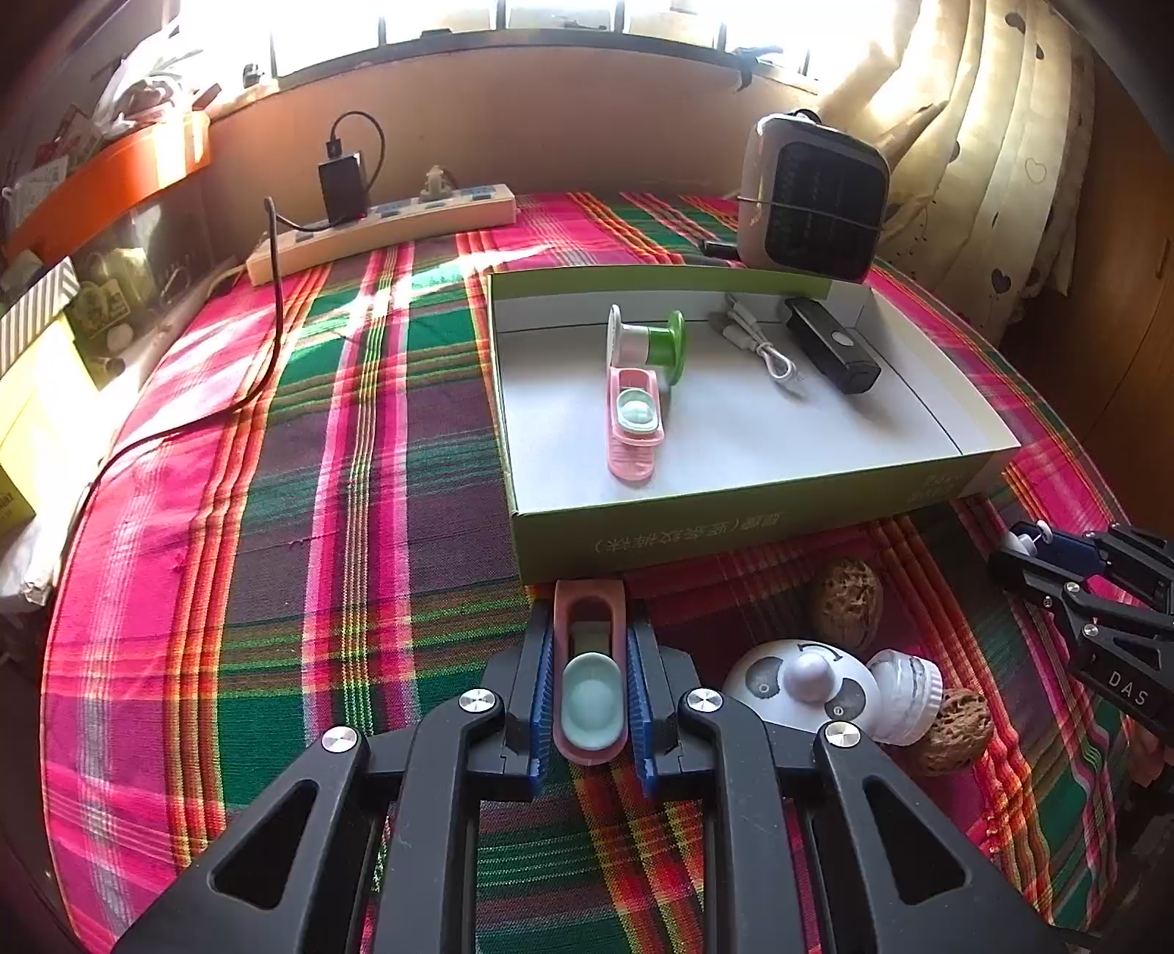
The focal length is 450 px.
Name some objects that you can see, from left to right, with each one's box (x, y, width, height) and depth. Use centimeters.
white power strip: [247, 184, 270, 102]; 30.9 cm
black power adapter: [318, 110, 68, 117]; 28.3 cm
green cardboard box: [489, 265, 529, 318]; 17.2 cm
green and white spool: [607, 305, 80, 80]; 17.6 cm
white usb cable: [709, 294, 88, 90]; 22.2 cm
white panda toy: [723, 640, 219, 106]; 9.1 cm
gray portable heater: [737, 110, 152, 171]; 23.5 cm
black rectangular device: [786, 297, 95, 97]; 19.4 cm
clear plastic cap: [867, 649, 76, 97]; 9.0 cm

